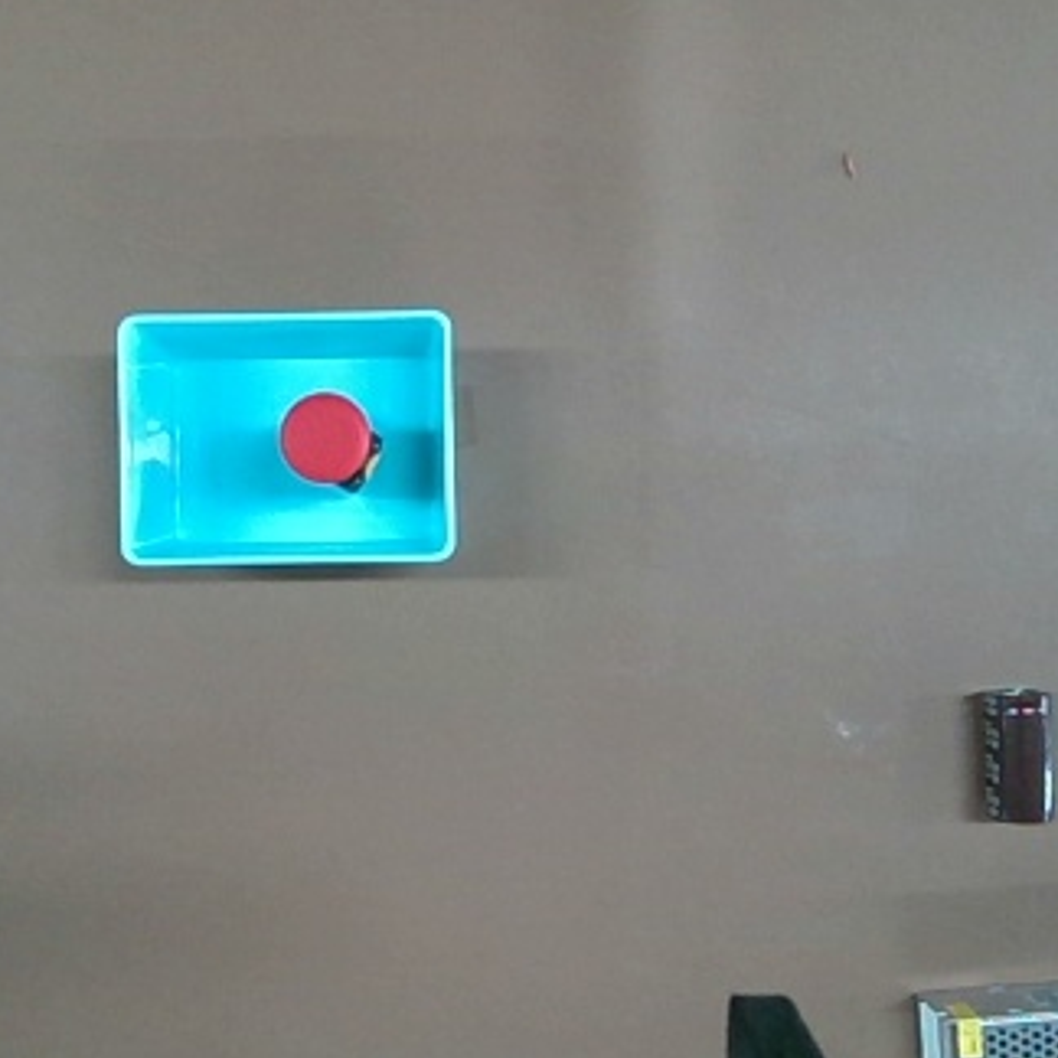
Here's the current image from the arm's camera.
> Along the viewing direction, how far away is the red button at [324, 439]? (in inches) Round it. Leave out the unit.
21
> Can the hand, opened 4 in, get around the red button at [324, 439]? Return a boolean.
True
